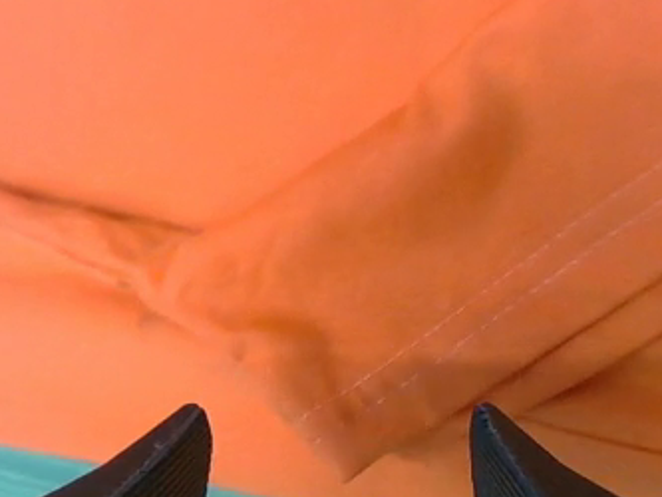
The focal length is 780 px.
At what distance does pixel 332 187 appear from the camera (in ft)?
0.619

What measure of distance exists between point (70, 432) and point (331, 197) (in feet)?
0.473

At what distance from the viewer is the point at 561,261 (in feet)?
0.547

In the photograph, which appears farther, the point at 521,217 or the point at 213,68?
the point at 213,68

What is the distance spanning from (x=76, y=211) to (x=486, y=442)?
0.542 ft

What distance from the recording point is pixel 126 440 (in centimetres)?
25.7

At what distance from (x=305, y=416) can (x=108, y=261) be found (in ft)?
0.259

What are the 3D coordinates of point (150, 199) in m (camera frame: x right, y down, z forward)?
(-0.053, -0.014, 0.233)

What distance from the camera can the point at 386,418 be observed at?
184mm

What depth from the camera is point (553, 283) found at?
167mm

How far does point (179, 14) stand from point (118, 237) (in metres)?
0.065

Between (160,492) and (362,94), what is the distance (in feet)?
0.369

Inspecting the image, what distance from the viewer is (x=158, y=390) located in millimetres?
245

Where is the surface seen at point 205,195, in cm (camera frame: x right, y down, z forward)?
(-3.5, -1.4, 22.2)

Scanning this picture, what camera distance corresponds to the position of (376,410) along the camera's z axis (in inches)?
7.28

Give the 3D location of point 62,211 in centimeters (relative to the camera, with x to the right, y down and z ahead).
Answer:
(-8.4, -1.1, 25.1)

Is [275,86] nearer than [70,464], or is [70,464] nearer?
[275,86]

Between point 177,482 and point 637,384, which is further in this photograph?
point 637,384

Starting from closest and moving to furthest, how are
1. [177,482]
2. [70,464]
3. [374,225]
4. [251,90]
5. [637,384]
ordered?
[177,482], [637,384], [374,225], [251,90], [70,464]

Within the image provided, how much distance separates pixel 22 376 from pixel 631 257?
213mm

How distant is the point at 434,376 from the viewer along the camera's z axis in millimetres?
180

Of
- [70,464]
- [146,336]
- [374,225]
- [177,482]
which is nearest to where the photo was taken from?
[177,482]

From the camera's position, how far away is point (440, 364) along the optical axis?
179 millimetres
